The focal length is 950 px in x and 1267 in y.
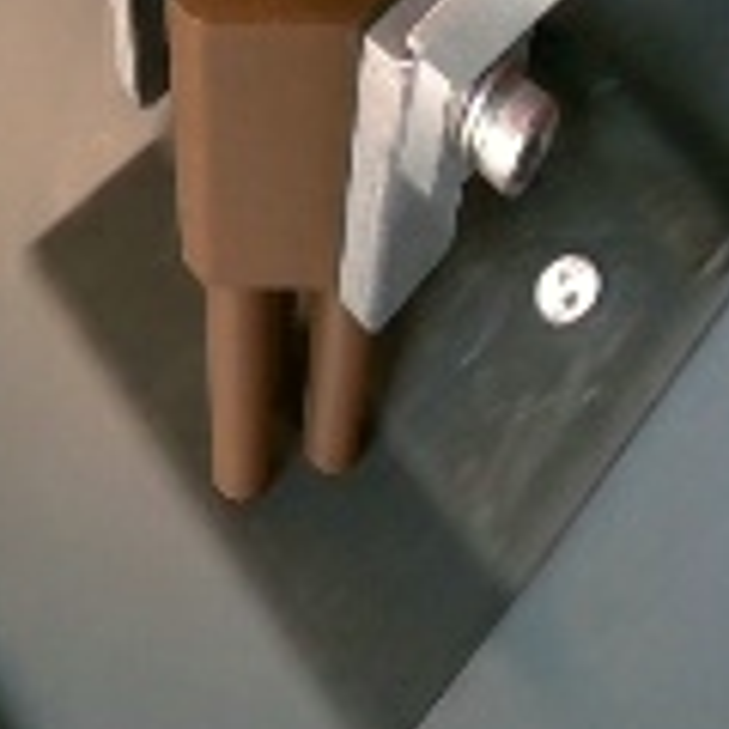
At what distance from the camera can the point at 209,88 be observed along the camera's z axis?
11.9 cm

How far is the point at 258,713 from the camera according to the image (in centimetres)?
24.6

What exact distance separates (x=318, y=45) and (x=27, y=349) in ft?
0.604

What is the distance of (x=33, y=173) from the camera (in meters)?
0.264

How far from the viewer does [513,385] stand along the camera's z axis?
0.200m

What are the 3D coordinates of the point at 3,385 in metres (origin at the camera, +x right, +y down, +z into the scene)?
(-0.110, 0.005, 0.278)

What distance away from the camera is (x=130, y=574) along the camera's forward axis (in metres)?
0.262

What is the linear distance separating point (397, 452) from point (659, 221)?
72mm

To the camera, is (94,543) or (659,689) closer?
(659,689)

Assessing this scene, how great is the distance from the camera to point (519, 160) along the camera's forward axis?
10.5 centimetres

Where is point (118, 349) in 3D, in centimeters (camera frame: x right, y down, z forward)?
(-5.6, -0.3, 21.1)

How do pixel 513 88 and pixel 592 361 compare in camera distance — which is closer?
pixel 513 88

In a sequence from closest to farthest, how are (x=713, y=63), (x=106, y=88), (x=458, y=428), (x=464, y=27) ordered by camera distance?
(x=464, y=27) < (x=713, y=63) < (x=458, y=428) < (x=106, y=88)

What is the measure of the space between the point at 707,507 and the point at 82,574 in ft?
0.554

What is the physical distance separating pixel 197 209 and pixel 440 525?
0.094m

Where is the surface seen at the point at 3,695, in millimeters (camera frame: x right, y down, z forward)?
(-115, 80, 292)

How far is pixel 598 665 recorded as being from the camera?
8.10 inches

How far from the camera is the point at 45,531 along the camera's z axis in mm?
276

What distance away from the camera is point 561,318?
19.1 cm

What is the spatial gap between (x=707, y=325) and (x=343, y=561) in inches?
3.09

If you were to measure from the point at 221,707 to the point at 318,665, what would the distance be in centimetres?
6.9

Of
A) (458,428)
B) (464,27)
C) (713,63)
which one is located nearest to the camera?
(464,27)

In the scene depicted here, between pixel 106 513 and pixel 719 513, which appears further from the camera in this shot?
pixel 106 513
